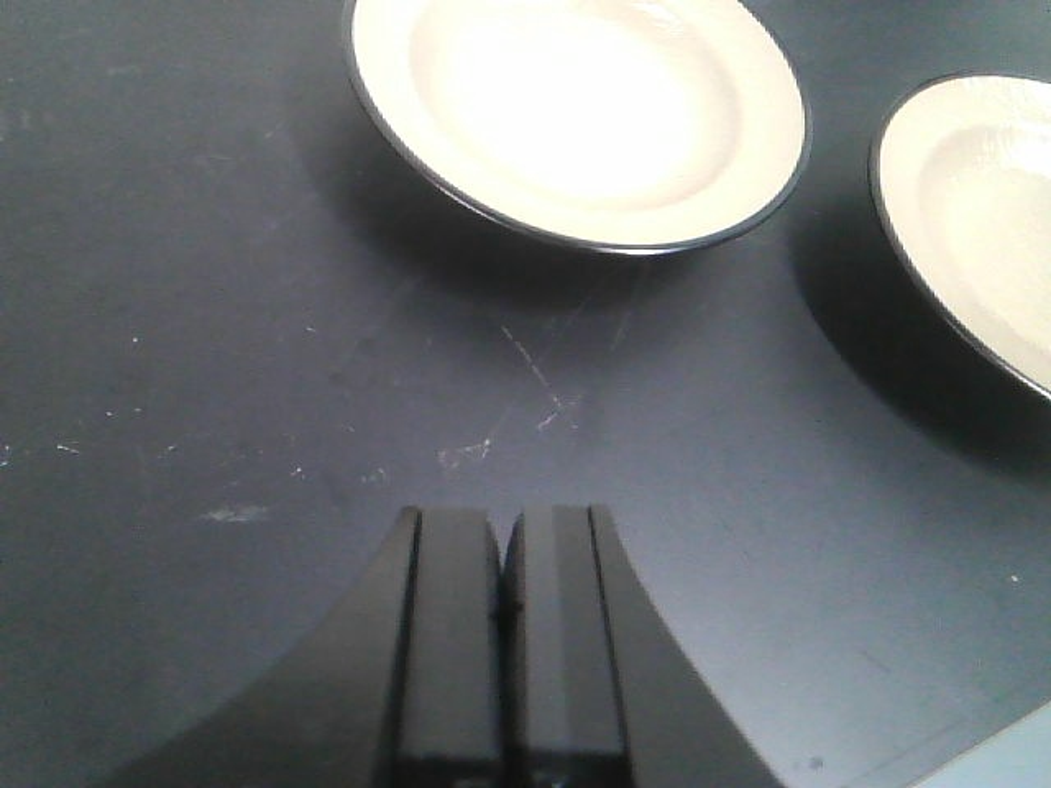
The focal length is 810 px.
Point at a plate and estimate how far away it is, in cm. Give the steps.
Pixel: (596, 123)
Endpoints: (378, 126), (807, 126)
Size in the image = 807 - 378 = 429 px
Actual size: about 20.3 cm
Distance = focal length * actual size / size in the image = 810 * 20.3 / 429 = 38.3 cm
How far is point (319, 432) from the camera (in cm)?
31.8
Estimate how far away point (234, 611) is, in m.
0.278
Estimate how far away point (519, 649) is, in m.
0.085
